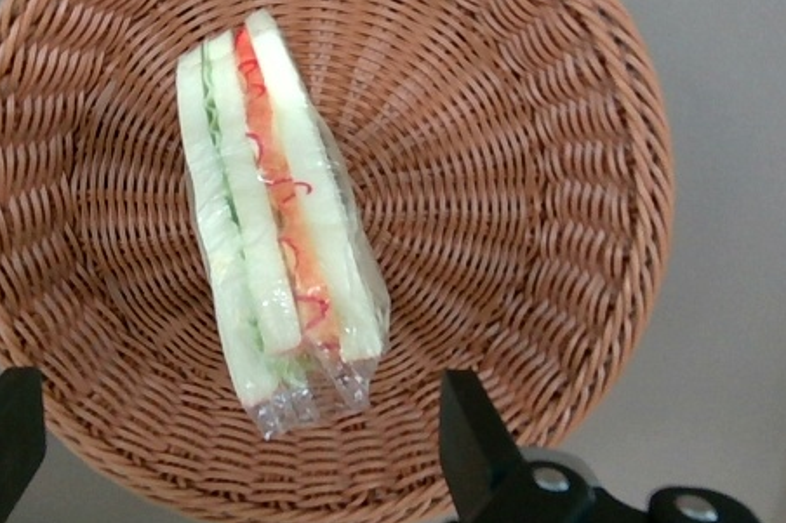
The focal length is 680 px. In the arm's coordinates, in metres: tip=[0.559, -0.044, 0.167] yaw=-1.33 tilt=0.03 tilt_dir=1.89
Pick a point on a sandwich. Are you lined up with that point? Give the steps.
Sandwich: pixel (277, 226)
Going straight down, the gripper lands at: (261, 306)
Gap right in the picture ~ 0.005 m
Gap up in the picture ~ 0.020 m
Picture right, in the arm's axes = (cos(yaw), sin(yaw)) = (cos(-1.33), sin(-1.33)) = (0.238, -0.971)
Picture up, in the arm's axes = (-sin(yaw), cos(yaw)) = (0.971, 0.238)
Move = gap right * picture right + gap up * picture up = 0.005 * (0.238, -0.971) + 0.020 * (0.971, 0.238) = (0.021, 0.000) m
Goal = tip + move = (0.559, -0.044) + (0.021, 0.000) = (0.580, -0.044) m
Length of the move = sqrt(0.021**2 + 0.000**2) = 0.021 m
Lined up (within 0.02 m)? 0.021 >= 0.02, so no
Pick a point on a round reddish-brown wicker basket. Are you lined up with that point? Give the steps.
Round reddish-brown wicker basket: pixel (519, 86)
Going straight down, the gripper lands at: (261, 306)
Gap right in the picture ~ 0.111 m
Gap up in the picture ~ 0.061 m
Picture right, in the arm's axes = (cos(yaw), sin(yaw)) = (cos(-1.33), sin(-1.33)) = (0.238, -0.971)
Picture up, in the arm's axes = (-sin(yaw), cos(yaw)) = (0.971, 0.238)
Move = gap right * picture right + gap up * picture up = 0.111 * (0.238, -0.971) + 0.061 * (0.971, 0.238) = (0.086, -0.093) m
Goal = tip + move = (0.559, -0.044) + (0.086, -0.093) = (0.645, -0.137) m
Length of the move = sqrt(0.086**2 + (-0.093)**2) = 0.127 m
Lined up (within 0.02 m)? 0.127 >= 0.02, so no
